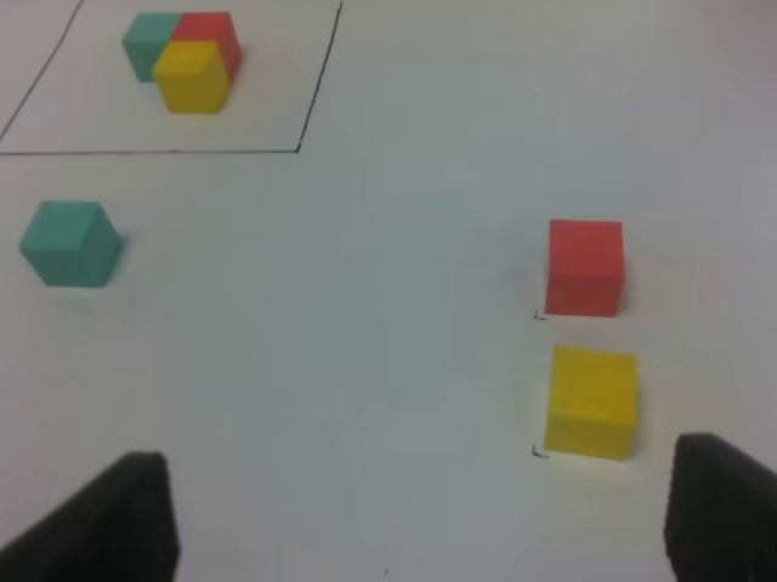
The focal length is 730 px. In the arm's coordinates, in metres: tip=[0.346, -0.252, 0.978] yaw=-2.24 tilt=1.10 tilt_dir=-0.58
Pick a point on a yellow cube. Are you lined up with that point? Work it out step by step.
Yellow cube: pixel (591, 401)
Going straight down, the gripper lands: below the image
Offset right in the image ≈ 0.057 m
Offset up in the image ≈ 0.118 m
Image right, in the arm's axes = (cos(yaw), sin(yaw)) = (cos(-2.24), sin(-2.24)) = (-0.620, -0.784)
Image up, in the arm's axes = (-sin(yaw), cos(yaw)) = (0.784, -0.620)
Move = offset right * image right + offset up * image up = 0.057 * (-0.620, -0.784) + 0.118 * (0.784, -0.620) = (0.057, -0.118) m
Target = tip + move = (0.346, -0.252) + (0.057, -0.118) = (0.403, -0.370) m
Distance to move = sqrt(0.057^2 + (-0.118)^2) = 0.131 m
Lined up (within 0.02 m)? 0.131 >= 0.02, so no
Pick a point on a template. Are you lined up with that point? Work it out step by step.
Template: pixel (182, 55)
Going straight down, the gripper lands: below the image
Offset right in the image ≈ -0.164 m
Offset up in the image ≈ 0.392 m
Image right, in the arm's axes = (cos(yaw), sin(yaw)) = (cos(-2.24), sin(-2.24)) = (-0.620, -0.784)
Image up, in the arm's axes = (-sin(yaw), cos(yaw)) = (0.784, -0.620)
Move = offset right * image right + offset up * image up = -0.164 * (-0.620, -0.784) + 0.392 * (0.784, -0.620) = (0.409, -0.114) m
Target = tip + move = (0.346, -0.252) + (0.409, -0.114) = (0.755, -0.366) m
Distance to move = sqrt(0.409^2 + (-0.114)^2) = 0.425 m
Lined up (within 0.02 m)? 0.425 >= 0.02, so no
